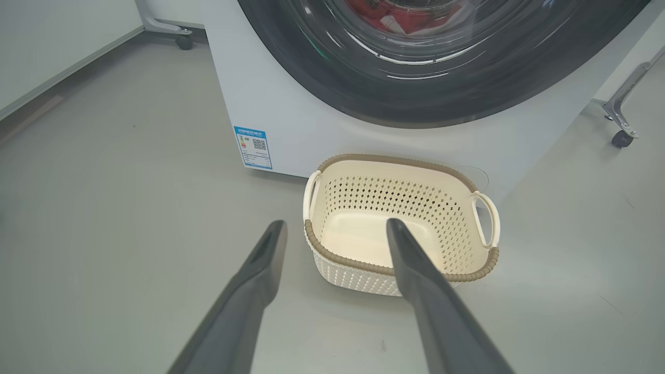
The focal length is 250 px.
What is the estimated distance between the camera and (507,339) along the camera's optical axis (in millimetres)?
417

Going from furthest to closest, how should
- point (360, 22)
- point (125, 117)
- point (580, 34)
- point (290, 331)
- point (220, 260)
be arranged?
point (125, 117) → point (220, 260) → point (290, 331) → point (360, 22) → point (580, 34)

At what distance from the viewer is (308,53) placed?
0.33 metres

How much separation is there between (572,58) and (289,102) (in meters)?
0.38

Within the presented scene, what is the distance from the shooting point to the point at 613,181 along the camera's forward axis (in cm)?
70.9

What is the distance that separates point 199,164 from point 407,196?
48.4 cm

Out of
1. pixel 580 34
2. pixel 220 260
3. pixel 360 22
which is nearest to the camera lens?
pixel 580 34

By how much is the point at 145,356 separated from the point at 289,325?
0.687 ft

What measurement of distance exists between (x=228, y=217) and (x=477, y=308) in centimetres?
49.8

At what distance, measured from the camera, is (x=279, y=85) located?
0.40m

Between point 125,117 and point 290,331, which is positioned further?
point 125,117

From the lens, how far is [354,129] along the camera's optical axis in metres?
0.45

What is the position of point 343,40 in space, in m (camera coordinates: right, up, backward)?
(0.012, 0.209, -0.327)

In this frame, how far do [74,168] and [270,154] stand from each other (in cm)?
47.6

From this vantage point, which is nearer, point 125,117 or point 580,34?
point 580,34

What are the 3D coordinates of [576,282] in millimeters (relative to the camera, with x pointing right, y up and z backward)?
(489, -165, -495)

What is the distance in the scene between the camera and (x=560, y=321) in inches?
17.45

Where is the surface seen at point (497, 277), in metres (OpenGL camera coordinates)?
(0.317, -0.149, -0.487)

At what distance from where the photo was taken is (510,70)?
29.8 cm

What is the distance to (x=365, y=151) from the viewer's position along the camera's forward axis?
47.7 centimetres

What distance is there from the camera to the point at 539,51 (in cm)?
27.9

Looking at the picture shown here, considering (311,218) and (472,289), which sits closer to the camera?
(311,218)

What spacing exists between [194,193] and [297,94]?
0.32 m
